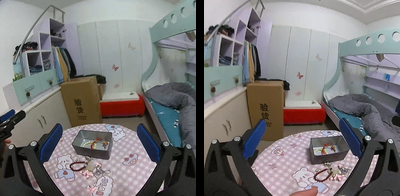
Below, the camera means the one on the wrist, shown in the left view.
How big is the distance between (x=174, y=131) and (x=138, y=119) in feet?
3.086

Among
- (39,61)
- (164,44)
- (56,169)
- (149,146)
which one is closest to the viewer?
(149,146)

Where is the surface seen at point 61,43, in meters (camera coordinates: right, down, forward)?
(-0.723, -1.072, 1.512)

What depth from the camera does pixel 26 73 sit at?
778 millimetres

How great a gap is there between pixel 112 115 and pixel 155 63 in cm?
126.5

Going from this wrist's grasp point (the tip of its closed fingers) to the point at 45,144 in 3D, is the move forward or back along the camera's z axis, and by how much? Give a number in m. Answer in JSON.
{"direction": "back", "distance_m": 0.064}

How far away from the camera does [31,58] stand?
93.9 centimetres

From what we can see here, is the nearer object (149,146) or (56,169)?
(149,146)

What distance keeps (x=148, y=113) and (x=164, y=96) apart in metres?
0.633

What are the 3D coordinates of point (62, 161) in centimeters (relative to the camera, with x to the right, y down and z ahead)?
(-15.2, 26.7, 30.5)

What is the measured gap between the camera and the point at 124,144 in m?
0.353

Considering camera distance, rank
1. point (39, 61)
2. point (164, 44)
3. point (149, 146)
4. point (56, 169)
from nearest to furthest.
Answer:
point (149, 146) < point (56, 169) < point (39, 61) < point (164, 44)

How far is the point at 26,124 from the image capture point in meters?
0.640

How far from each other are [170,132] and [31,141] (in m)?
1.313

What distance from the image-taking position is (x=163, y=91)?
1193mm

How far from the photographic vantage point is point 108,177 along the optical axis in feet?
0.756

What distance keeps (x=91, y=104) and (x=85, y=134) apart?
2.725 feet

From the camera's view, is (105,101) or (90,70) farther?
(90,70)

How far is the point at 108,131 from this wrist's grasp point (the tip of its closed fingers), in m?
0.352

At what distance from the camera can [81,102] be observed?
4.029 ft

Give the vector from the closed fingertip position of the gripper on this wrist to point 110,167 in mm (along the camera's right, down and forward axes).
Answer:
(43, 215, 139)

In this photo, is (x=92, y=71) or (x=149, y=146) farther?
(x=92, y=71)

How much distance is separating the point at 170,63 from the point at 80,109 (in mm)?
1872

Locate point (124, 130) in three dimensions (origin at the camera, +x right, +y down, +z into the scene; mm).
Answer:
(132, 162, 431)

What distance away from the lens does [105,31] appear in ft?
4.545

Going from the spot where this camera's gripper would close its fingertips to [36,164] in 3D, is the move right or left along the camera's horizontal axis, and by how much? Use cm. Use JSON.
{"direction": "left", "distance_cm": 4.5}
